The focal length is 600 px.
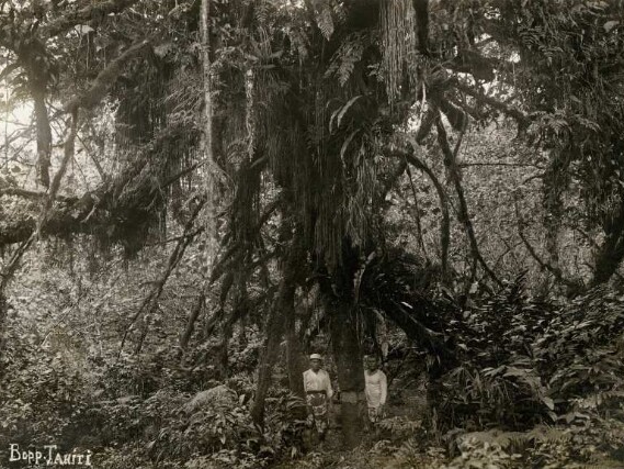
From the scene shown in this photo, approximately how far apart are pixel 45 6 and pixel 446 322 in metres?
5.43

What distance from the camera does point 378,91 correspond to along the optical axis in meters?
6.87

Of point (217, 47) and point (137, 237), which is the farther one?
point (137, 237)

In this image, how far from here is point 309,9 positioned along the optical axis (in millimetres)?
6012

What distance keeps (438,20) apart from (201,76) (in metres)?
2.46

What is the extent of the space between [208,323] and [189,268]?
385 centimetres

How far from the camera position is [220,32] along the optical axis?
5.92 m

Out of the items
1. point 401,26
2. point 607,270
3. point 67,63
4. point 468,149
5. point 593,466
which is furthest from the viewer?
point 468,149

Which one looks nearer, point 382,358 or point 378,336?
point 382,358

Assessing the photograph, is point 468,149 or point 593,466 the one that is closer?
point 593,466

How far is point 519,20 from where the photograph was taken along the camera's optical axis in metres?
6.21

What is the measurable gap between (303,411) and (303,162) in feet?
10.4

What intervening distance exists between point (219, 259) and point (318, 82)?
288 cm

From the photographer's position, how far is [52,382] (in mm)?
9550

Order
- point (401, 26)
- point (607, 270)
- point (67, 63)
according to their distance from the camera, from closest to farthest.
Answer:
point (401, 26)
point (67, 63)
point (607, 270)

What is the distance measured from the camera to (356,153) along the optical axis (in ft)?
21.5

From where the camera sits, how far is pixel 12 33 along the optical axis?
5502 millimetres

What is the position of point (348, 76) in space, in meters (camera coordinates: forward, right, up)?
(5.98, 0.36, 1.57)

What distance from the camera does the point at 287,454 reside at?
7104 millimetres

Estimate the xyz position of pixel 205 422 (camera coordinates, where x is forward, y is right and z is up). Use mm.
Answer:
(6902, -1217, -2146)

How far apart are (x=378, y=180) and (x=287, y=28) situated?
6.53 ft

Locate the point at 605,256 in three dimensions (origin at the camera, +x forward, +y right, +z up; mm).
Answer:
(8256, 4040, -301)

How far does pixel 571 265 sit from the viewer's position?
15.2m
